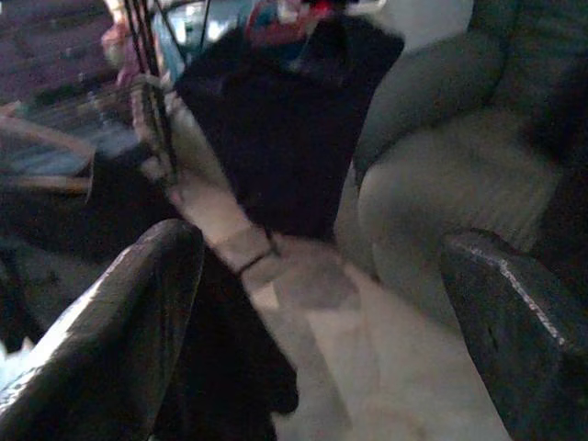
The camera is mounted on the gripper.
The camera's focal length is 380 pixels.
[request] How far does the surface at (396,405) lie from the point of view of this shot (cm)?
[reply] 75.1 cm.
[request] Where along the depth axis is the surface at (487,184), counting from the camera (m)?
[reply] 0.595 m or so.
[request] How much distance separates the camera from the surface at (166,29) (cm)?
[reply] The surface at (166,29) sits about 106.3 cm away.
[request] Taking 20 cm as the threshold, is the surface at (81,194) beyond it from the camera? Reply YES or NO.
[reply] YES.
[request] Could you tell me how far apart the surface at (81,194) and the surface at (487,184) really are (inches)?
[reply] Straight line: 22.5 in.
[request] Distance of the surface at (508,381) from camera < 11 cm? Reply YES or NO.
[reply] YES.
